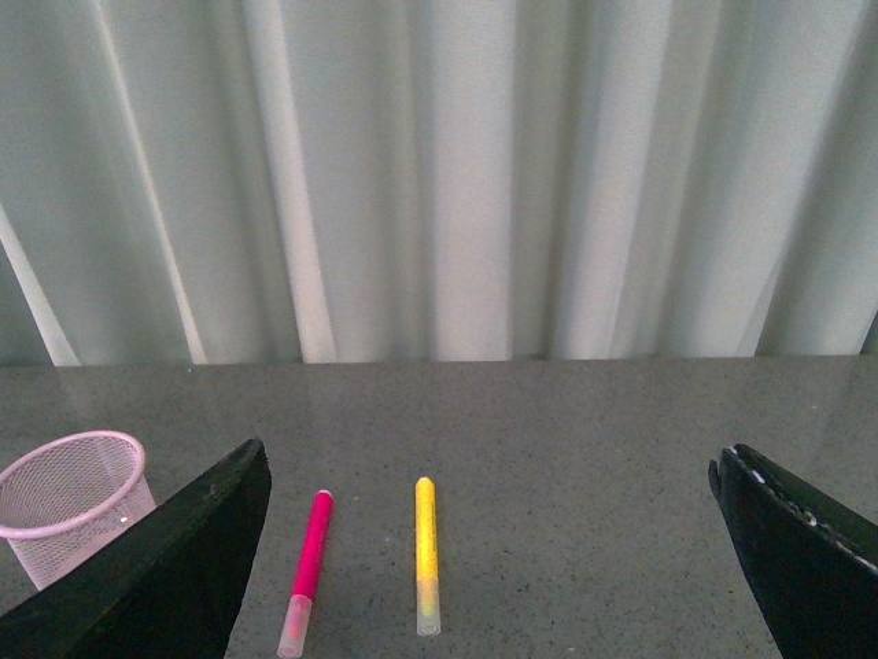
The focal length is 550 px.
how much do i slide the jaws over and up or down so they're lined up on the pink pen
left by 10.1cm, down by 26.8cm
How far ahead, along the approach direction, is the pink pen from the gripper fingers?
15.7cm
